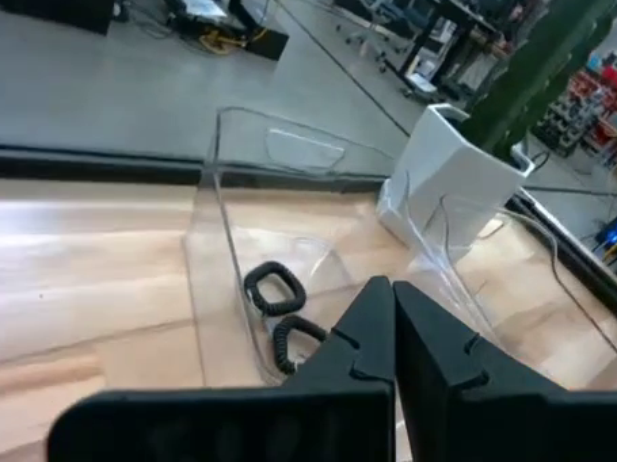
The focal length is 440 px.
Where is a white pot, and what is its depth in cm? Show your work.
Pixel: (444, 170)
Endpoints: (412, 245), (474, 147)
Apparent size = √((474 − 412)² + (245 − 147)²) = 116 px
Actual size ≈ 11.7 cm
Distance from the camera = focal length × actual size ÷ apparent size = 440 × 11.7 ÷ 116 = 44.4 cm
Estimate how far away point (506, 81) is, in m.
0.44
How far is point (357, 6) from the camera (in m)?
4.26
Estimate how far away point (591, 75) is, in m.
4.11
